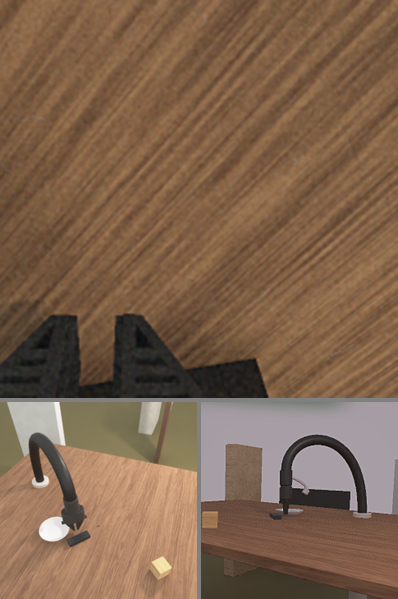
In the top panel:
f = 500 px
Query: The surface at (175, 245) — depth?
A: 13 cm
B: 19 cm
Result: A
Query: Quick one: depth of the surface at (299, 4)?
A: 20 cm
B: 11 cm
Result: B
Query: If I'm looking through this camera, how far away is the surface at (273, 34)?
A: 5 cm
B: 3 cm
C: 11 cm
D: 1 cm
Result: C
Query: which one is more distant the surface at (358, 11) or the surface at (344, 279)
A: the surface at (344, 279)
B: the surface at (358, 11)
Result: A
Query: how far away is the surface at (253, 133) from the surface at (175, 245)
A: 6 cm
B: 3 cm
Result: B
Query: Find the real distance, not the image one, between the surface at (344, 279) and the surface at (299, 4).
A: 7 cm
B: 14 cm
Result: A
